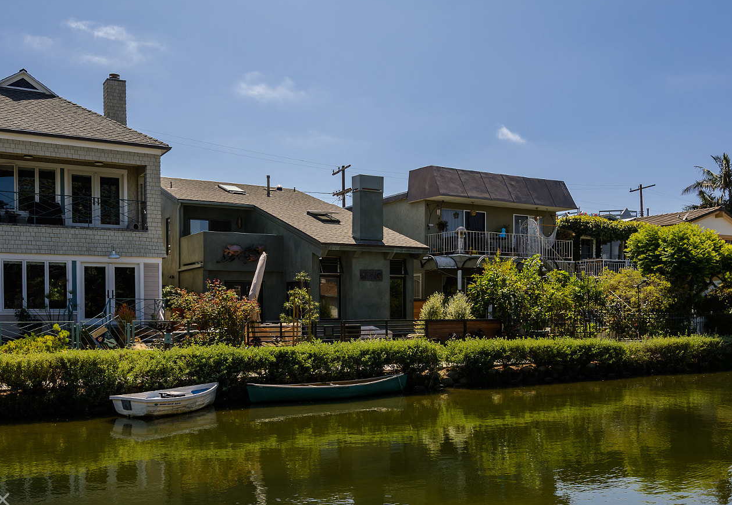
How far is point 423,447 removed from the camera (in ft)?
38.9

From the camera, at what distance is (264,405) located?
628 inches

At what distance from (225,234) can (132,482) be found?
14884 mm

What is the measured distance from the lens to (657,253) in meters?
25.6

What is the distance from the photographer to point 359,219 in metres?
23.9

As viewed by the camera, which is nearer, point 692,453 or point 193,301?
point 692,453

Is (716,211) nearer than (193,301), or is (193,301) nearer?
(193,301)

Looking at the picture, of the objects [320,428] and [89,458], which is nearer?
[89,458]

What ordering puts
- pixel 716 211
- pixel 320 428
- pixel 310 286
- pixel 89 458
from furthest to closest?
pixel 716 211 → pixel 310 286 → pixel 320 428 → pixel 89 458

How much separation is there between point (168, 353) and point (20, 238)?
7.46m

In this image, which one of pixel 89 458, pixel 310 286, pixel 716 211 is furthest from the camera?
pixel 716 211

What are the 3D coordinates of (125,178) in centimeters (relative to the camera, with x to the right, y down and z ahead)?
(-790, -242, 2213)

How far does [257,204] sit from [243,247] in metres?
3.27

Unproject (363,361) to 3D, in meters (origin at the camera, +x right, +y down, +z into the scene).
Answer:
(-0.08, 2.80, 17.63)

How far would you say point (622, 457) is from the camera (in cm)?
1121

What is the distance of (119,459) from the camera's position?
10757mm

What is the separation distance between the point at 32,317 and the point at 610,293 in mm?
19117

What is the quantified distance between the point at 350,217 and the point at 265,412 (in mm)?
13618

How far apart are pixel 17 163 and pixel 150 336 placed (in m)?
7.01

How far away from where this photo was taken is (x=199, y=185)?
1109 inches

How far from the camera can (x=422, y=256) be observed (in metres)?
26.6

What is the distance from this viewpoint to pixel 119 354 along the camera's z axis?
48.7 feet

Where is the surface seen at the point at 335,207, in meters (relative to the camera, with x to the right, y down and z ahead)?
(-1.34, -1.92, 29.47)
